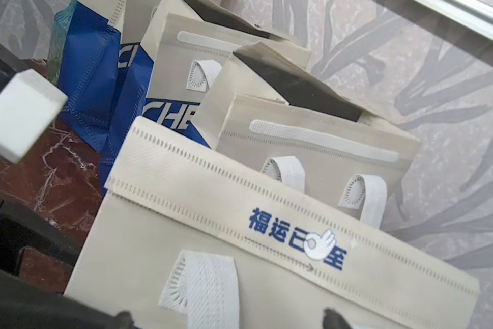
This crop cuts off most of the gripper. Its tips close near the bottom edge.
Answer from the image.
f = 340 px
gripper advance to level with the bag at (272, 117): 0.17 metres
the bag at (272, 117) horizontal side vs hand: right
